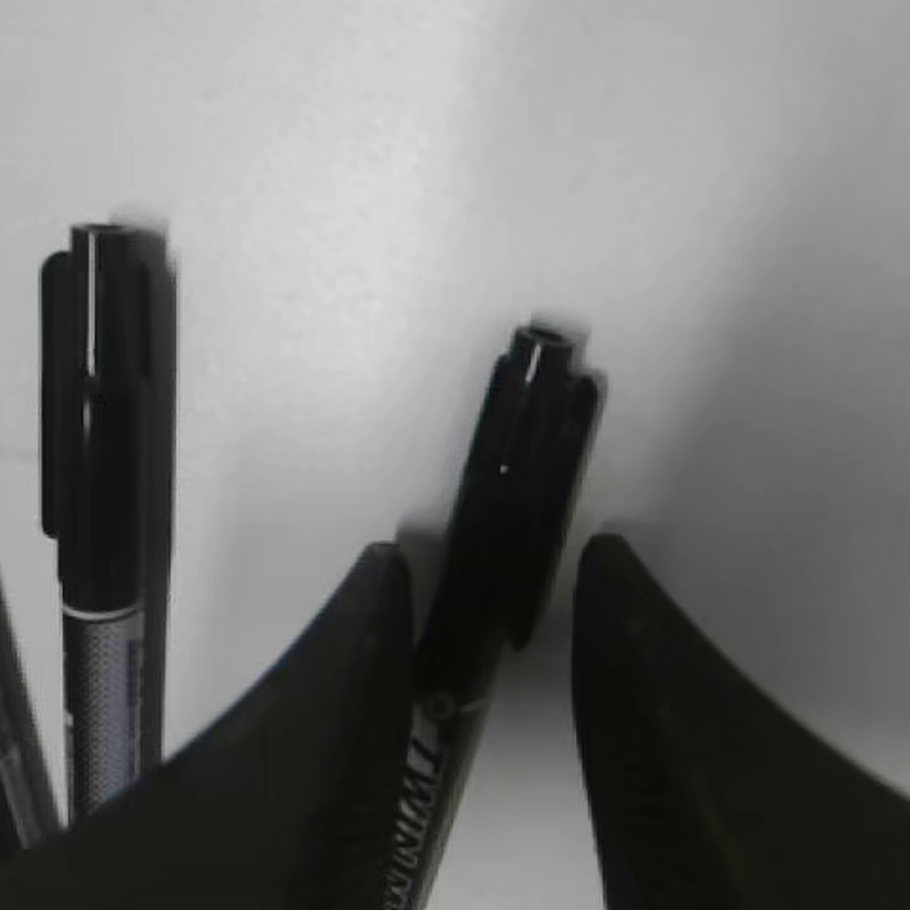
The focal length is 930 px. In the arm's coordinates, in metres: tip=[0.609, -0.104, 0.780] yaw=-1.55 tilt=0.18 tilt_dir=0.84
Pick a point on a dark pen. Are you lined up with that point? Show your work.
Dark pen: at (510, 516)
Where the gripper would land: (495, 616)
Error right in the picture ≈ 0.003 m
Error up in the picture ≈ 0.019 m
Picture right, in the arm's axes = (cos(yaw), sin(yaw)) = (cos(-1.55), sin(-1.55)) = (0.021, -1.000)
Picture up, in the arm's axes = (-sin(yaw), cos(yaw)) = (1.000, 0.021)
Move = error right × picture right + error up × picture up = 0.003 × (0.021, -1.000) + 0.019 × (1.000, 0.021) = (0.019, -0.003) m
New position = tip + move = (0.609, -0.104) + (0.019, -0.003) = (0.628, -0.107) m
Distance to move = √(0.019² + (-0.003)²) = 0.019 m
Lined up (within 0.02 m)? 0.019 < 0.02, so yes
